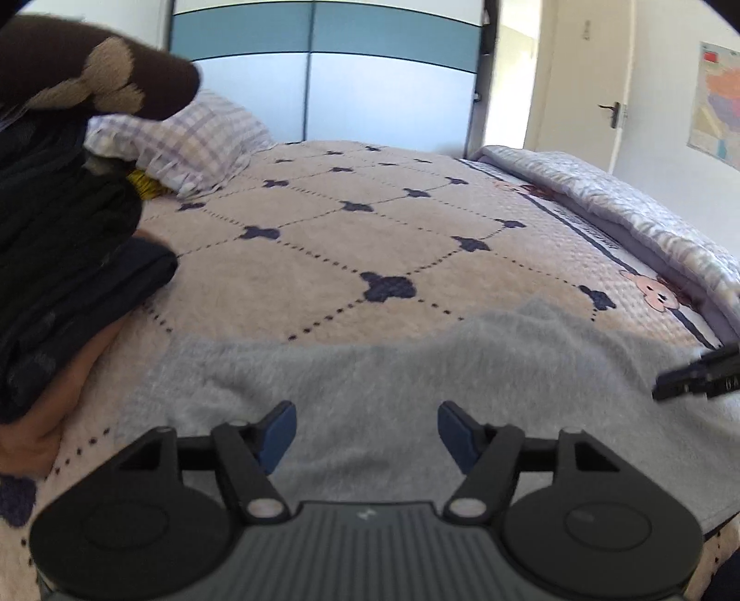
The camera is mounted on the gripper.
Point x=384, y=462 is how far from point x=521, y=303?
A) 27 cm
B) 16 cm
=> A
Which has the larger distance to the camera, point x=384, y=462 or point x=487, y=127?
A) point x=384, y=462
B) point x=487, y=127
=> B
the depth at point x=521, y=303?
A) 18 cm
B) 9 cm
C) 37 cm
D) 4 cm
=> C
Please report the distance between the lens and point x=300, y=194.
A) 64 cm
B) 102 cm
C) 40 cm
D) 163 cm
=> A
